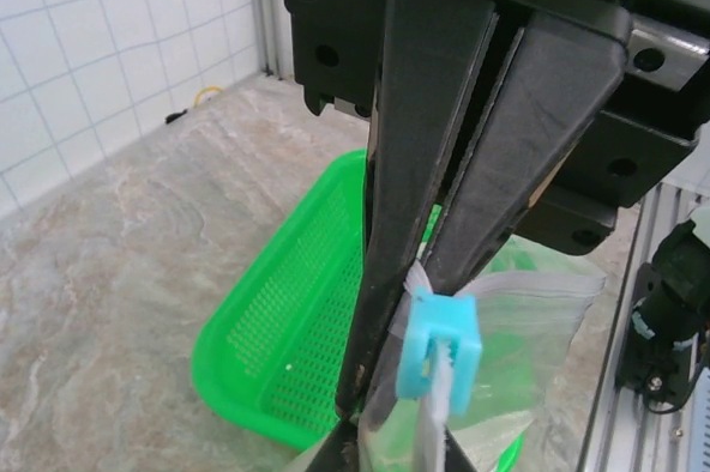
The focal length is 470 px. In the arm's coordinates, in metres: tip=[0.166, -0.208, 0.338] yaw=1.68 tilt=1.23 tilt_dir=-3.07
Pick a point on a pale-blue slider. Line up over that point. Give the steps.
Pale-blue slider: at (438, 350)
Where the gripper would land: (389, 440)
Error right in the picture ≈ 0.005 m
Error up in the picture ≈ 0.000 m
Picture right, in the arm's axes = (cos(yaw), sin(yaw)) = (cos(1.68), sin(1.68)) = (-0.109, 0.994)
Picture up, in the arm's axes = (-sin(yaw), cos(yaw)) = (-0.994, -0.109)
Move = error right · picture right + error up · picture up = 0.005 · (-0.109, 0.994) + 0.000 · (-0.994, -0.109) = (-0.001, 0.005) m
New position = tip + move = (0.166, -0.208) + (-0.001, 0.005) = (0.165, -0.203) m
Length of the move = √((-0.001)² + 0.005²) = 0.005 m
Lined up before the move (within 0.02 m)? 0.005 < 0.02, so yes
